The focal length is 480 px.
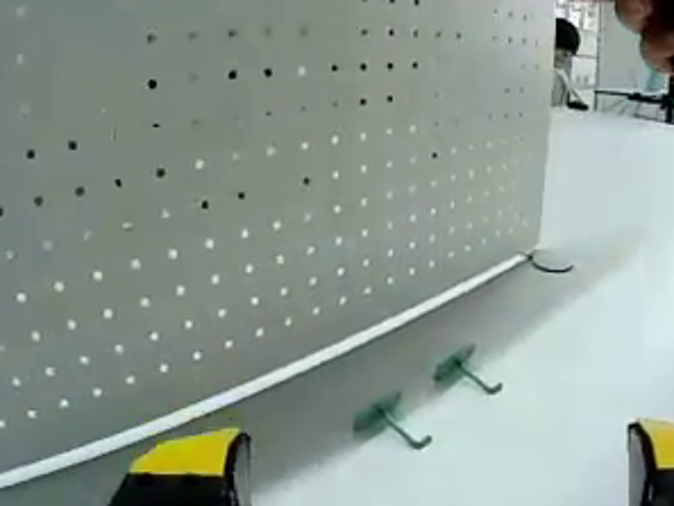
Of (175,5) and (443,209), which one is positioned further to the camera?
(443,209)

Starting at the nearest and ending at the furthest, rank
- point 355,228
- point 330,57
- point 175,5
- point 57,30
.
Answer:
point 57,30 → point 175,5 → point 330,57 → point 355,228

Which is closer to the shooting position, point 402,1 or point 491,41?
point 402,1

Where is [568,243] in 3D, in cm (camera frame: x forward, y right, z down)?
(57.6, 30.1, -0.9)

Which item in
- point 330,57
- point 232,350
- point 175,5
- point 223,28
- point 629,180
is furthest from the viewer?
point 629,180

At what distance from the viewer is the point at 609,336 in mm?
385

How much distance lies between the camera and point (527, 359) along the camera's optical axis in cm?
37.4

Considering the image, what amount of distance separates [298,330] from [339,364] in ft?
0.158

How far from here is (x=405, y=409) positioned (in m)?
0.338

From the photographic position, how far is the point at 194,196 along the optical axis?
0.952 ft

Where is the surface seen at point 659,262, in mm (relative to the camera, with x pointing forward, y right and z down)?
(506, 401, 19)

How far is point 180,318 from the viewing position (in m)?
0.310

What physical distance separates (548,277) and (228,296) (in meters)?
0.354

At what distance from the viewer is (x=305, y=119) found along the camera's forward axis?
0.318m

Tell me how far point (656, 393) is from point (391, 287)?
0.244 metres

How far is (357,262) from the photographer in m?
0.387

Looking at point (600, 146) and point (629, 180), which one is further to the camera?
point (600, 146)

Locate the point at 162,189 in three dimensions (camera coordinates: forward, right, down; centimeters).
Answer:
(27.6, -10.7, -3.6)

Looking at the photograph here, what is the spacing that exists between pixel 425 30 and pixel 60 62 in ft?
0.894

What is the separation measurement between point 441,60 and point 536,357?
26.5 cm

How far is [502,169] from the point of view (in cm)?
46.6

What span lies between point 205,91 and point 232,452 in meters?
0.226

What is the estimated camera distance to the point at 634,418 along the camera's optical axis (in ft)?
0.939
